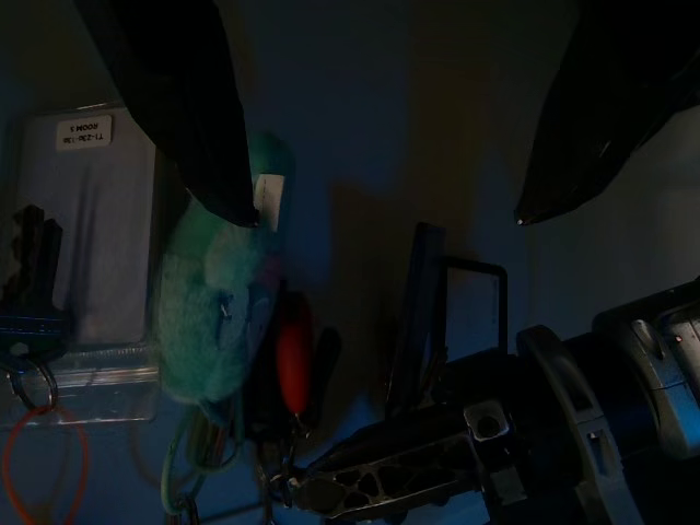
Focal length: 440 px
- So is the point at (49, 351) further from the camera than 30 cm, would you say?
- No
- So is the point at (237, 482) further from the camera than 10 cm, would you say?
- Yes
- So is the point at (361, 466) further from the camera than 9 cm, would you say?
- Yes
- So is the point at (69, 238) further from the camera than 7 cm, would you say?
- Yes
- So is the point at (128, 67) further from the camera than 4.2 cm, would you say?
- Yes
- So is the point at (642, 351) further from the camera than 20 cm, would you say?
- No
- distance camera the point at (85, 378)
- 14.6 cm
